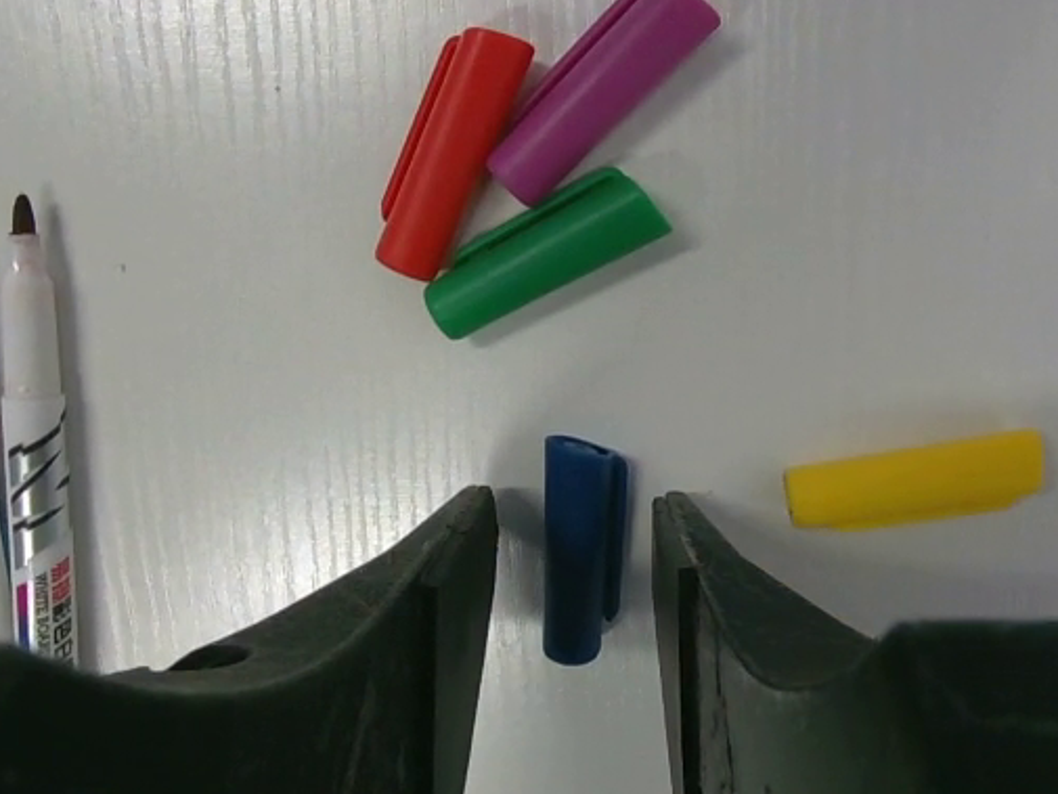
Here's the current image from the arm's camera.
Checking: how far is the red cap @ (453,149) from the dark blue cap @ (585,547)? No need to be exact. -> My estimate is 3 in.
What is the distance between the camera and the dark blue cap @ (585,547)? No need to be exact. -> It's roughly 6 in from the lens.
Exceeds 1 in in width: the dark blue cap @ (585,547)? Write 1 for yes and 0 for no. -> 0
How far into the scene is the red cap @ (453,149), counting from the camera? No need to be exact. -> The camera is 5 in from the red cap @ (453,149).
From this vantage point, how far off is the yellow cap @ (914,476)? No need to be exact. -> 5 in or so.
